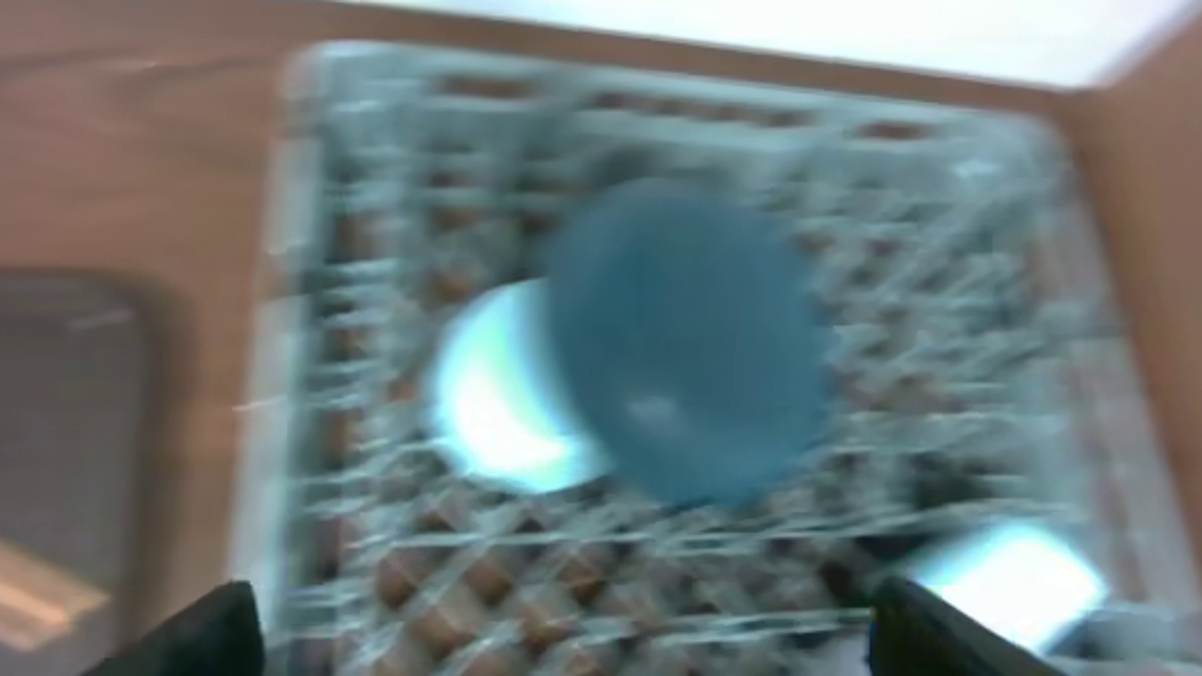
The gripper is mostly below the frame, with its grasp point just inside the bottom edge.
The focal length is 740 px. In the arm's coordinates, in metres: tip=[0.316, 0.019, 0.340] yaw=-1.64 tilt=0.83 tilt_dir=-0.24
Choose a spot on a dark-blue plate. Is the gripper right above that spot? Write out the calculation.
Dark-blue plate: at (681, 340)
Spot straight below the gripper: (458, 666)
Gap right in the picture ≈ 0.098 m
Gap up in the picture ≈ 0.155 m
Picture right, in the arm's axes = (cos(yaw), sin(yaw)) = (cos(-1.64), sin(-1.64)) = (-0.069, -0.998)
Picture up, in the arm's axes = (-sin(yaw), cos(yaw)) = (0.998, -0.069)
Move = gap right * picture right + gap up * picture up = 0.098 * (-0.069, -0.998) + 0.155 * (0.998, -0.069) = (0.148, -0.108) m
Goal = tip + move = (0.316, 0.019) + (0.148, -0.108) = (0.464, -0.089) m
Distance to move = sqrt(0.148^2 + (-0.108)^2) = 0.183 m
Lined up (within 0.02 m)? 0.183 >= 0.02, so no
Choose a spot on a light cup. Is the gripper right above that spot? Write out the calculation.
Light cup: at (1011, 581)
Spot straight below the gripper: (458, 666)
Gap right in the picture ≈ 0.282 m
Gap up in the picture ≈ 0.043 m
Picture right, in the arm's axes = (cos(yaw), sin(yaw)) = (cos(-1.64), sin(-1.64)) = (-0.069, -0.998)
Picture up, in the arm's axes = (-sin(yaw), cos(yaw)) = (0.998, -0.069)
Move = gap right * picture right + gap up * picture up = 0.282 * (-0.069, -0.998) + 0.043 * (0.998, -0.069) = (0.023, -0.284) m
Goal = tip + move = (0.316, 0.019) + (0.023, -0.284) = (0.339, -0.265) m
Distance to move = sqrt(0.023^2 + (-0.284)^2) = 0.285 m
Lined up (within 0.02 m)? 0.285 >= 0.02, so no
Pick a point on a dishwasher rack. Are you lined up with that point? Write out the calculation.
Dishwasher rack: at (602, 627)
Spot straight below the gripper: (458, 666)
Gap right in the picture ≈ 0.079 m
Gap up in the picture ≈ 0.022 m
Picture right, in the arm's axes = (cos(yaw), sin(yaw)) = (cos(-1.64), sin(-1.64)) = (-0.069, -0.998)
Picture up, in the arm's axes = (-sin(yaw), cos(yaw)) = (0.998, -0.069)
Move = gap right * picture right + gap up * picture up = 0.079 * (-0.069, -0.998) + 0.022 * (0.998, -0.069) = (0.017, -0.080) m
Goal = tip + move = (0.316, 0.019) + (0.017, -0.080) = (0.333, -0.061) m
Distance to move = sqrt(0.017^2 + (-0.080)^2) = 0.082 m
Lined up (within 0.02 m)? 0.082 >= 0.02, so no
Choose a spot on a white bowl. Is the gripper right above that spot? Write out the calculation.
White bowl: at (499, 388)
Spot straight below the gripper: (458, 666)
Gap right in the picture ≈ 0.008 m
Gap up in the picture ≈ 0.130 m
Picture right, in the arm's axes = (cos(yaw), sin(yaw)) = (cos(-1.64), sin(-1.64)) = (-0.069, -0.998)
Picture up, in the arm's axes = (-sin(yaw), cos(yaw)) = (0.998, -0.069)
Move = gap right * picture right + gap up * picture up = 0.008 * (-0.069, -0.998) + 0.130 * (0.998, -0.069) = (0.129, -0.017) m
Goal = tip + move = (0.316, 0.019) + (0.129, -0.017) = (0.445, 0.002) m
Distance to move = sqrt(0.129^2 + (-0.017)^2) = 0.130 m
Lined up (within 0.02 m)? 0.130 >= 0.02, so no
